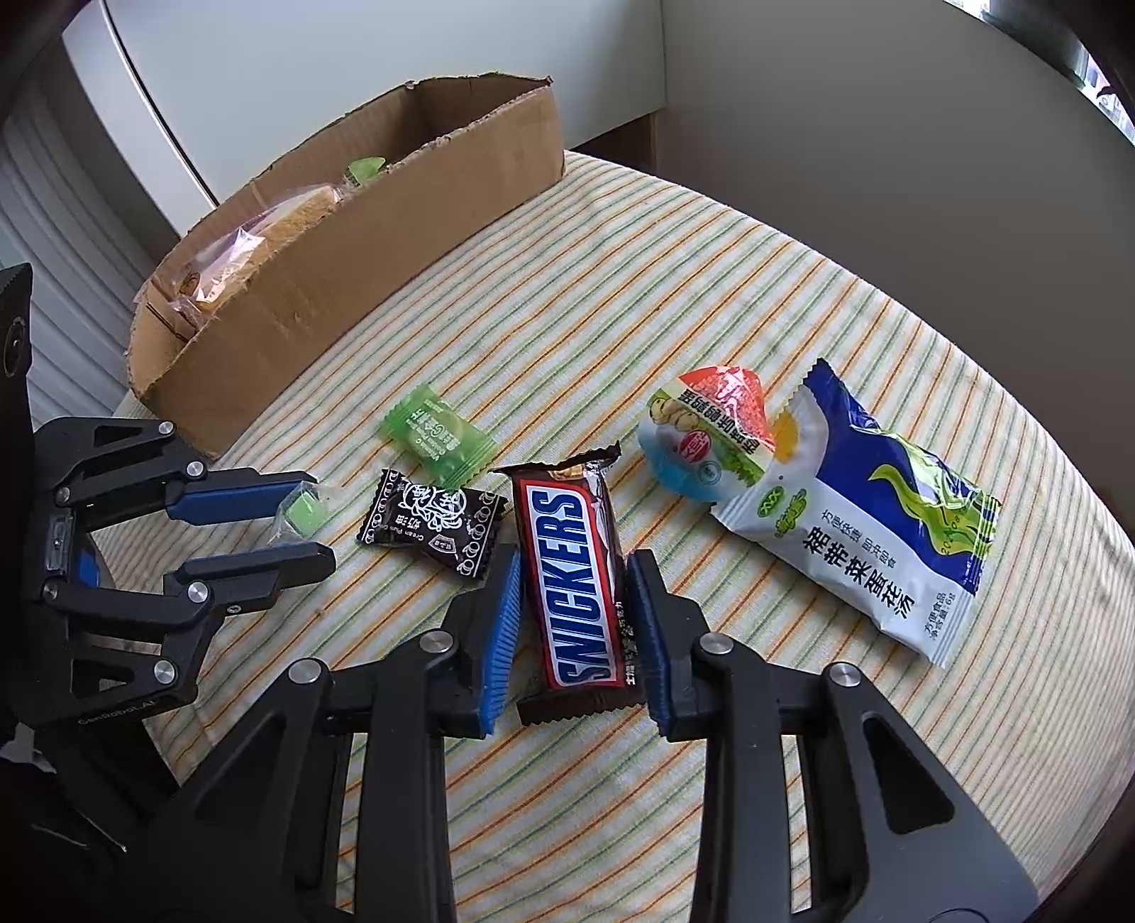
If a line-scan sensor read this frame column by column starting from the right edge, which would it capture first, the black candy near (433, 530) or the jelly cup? the jelly cup
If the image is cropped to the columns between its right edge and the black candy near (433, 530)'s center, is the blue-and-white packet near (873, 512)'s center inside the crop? yes
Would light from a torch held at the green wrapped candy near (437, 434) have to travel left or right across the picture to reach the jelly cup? right
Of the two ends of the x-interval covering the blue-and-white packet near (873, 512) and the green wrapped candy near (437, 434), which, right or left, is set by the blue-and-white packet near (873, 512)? right
